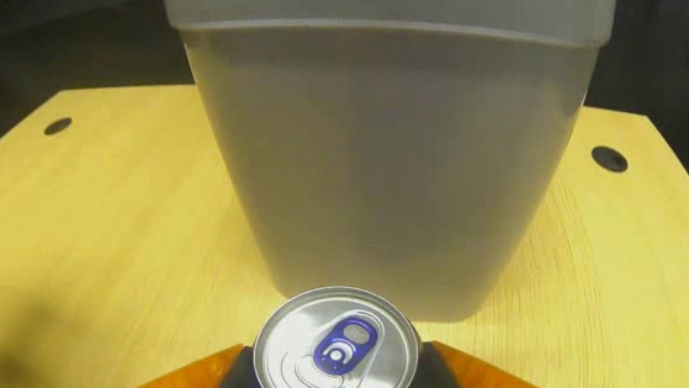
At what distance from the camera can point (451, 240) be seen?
0.202 m

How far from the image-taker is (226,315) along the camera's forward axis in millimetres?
289

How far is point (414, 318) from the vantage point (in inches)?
11.07

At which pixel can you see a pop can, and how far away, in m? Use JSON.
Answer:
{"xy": [332, 344], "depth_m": 0.136}

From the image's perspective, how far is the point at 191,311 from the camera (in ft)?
0.954

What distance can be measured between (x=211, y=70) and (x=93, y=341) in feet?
0.914

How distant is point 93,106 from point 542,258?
69.7cm

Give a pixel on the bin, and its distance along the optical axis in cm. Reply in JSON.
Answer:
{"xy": [385, 153], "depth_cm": 16.2}

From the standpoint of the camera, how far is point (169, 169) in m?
0.426

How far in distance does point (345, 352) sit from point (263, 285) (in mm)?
190

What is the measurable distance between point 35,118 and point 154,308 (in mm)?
561

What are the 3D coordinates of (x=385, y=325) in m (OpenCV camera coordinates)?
(0.016, 0.058, 0.145)

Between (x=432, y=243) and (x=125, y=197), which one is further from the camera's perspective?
(x=125, y=197)

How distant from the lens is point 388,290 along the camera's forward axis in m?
0.252

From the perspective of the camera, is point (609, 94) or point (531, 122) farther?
point (609, 94)

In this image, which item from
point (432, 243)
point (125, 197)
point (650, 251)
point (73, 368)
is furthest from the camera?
point (125, 197)

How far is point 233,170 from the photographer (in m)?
0.196

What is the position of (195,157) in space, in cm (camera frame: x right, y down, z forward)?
(-17.7, -4.9, 44.3)

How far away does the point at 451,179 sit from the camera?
0.548 feet
